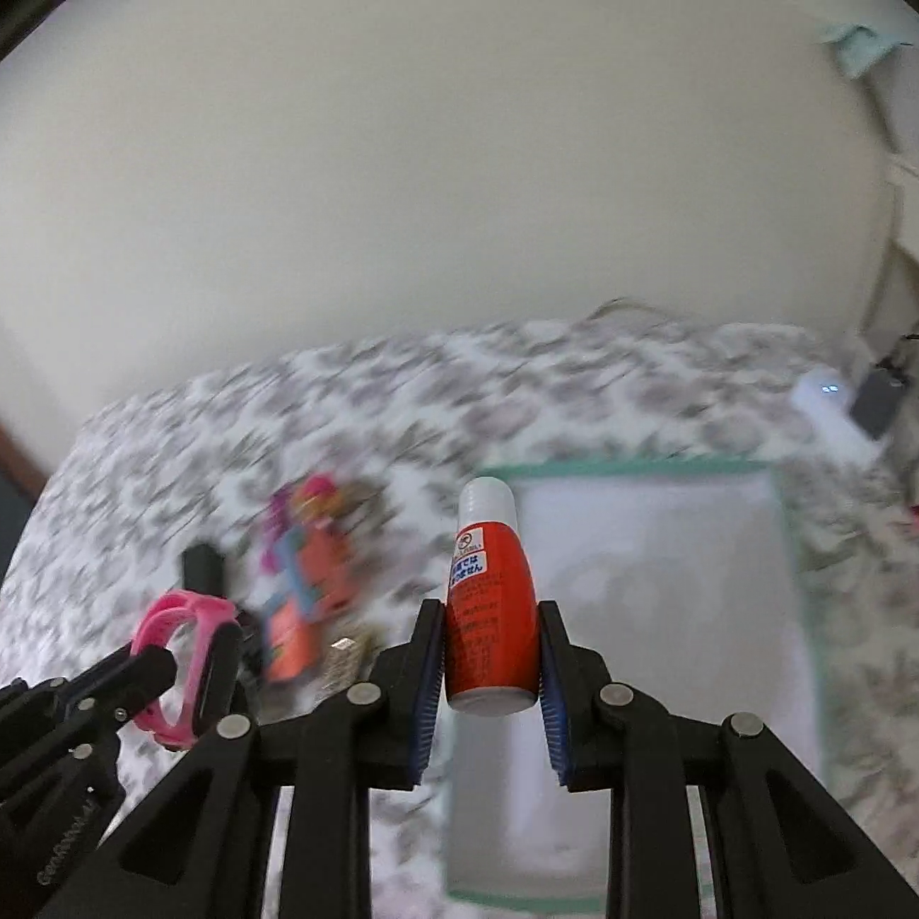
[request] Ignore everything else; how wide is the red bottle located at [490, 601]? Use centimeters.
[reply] 2.4 cm
